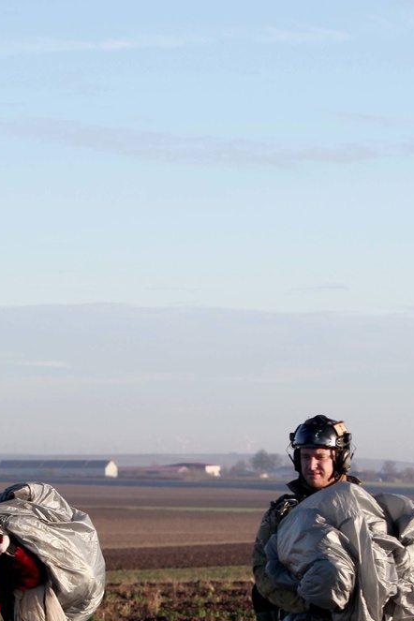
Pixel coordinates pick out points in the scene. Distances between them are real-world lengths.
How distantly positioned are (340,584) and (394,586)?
1.44 feet

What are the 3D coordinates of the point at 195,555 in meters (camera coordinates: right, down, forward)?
(-0.45, 9.41, 44.28)

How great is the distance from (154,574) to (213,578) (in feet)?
8.26

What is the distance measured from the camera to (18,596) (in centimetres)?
620

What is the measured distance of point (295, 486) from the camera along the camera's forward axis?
248 inches

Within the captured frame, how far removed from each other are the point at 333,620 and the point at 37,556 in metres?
1.59

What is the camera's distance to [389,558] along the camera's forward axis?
612cm

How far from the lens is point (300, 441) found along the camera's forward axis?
6.26 metres

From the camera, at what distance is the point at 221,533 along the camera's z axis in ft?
214

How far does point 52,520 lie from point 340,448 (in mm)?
1607

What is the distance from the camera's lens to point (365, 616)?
589cm

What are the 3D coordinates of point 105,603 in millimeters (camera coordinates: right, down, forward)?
(-1931, 5559, 21790)

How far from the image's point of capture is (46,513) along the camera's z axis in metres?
6.29

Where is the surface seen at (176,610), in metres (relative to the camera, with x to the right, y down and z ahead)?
(-0.57, 5.65, 21.64)

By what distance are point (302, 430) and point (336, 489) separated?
0.40m

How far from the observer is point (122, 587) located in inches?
1021

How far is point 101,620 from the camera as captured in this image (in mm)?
19298
